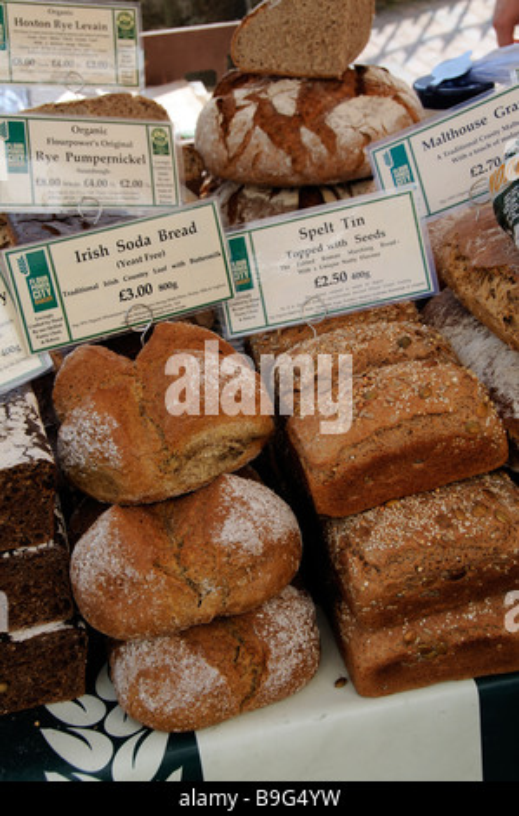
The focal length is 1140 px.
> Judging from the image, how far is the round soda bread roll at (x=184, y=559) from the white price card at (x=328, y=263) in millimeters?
362 mm.
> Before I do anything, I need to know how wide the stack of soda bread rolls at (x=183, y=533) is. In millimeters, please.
186 mm.
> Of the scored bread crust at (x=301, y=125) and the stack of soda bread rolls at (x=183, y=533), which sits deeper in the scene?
The scored bread crust.
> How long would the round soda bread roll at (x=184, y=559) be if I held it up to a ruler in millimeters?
189 mm.
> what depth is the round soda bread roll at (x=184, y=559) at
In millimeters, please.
922 mm.
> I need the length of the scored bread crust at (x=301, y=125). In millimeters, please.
241 mm.
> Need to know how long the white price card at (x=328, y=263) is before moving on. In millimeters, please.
209 mm.
